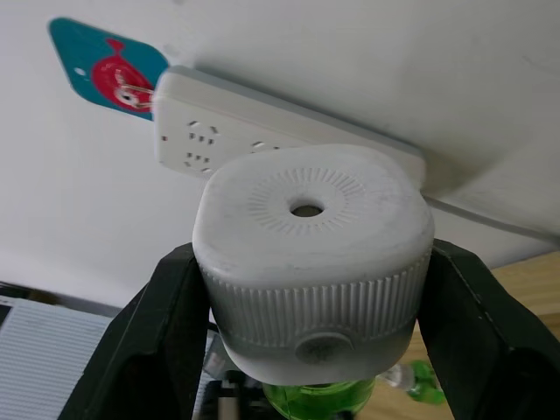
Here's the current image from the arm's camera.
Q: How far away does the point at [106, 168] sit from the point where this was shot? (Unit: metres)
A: 0.357
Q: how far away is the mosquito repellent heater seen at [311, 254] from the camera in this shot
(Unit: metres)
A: 0.070
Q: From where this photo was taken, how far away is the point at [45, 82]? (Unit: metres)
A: 0.251
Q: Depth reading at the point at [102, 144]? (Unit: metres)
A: 0.316
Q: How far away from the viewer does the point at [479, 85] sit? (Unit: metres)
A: 0.185
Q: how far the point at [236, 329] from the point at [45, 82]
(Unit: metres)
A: 0.268
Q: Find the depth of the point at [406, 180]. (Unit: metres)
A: 0.090
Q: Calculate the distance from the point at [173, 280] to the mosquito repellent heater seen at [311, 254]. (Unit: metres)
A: 0.031
